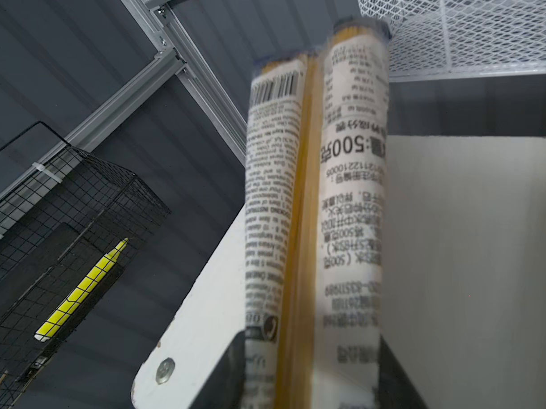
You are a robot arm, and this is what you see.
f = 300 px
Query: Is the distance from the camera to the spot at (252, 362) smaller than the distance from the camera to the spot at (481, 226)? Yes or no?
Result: Yes
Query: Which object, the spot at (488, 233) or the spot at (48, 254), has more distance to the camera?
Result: The spot at (48, 254)
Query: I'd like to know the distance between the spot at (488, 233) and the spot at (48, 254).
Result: ~51.3 cm
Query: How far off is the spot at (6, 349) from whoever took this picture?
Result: ~38.8 cm
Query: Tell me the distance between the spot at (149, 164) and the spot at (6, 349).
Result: ~29.9 cm
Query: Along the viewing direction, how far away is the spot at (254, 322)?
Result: ~7.6 cm
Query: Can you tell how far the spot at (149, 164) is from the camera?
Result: ~57.7 cm
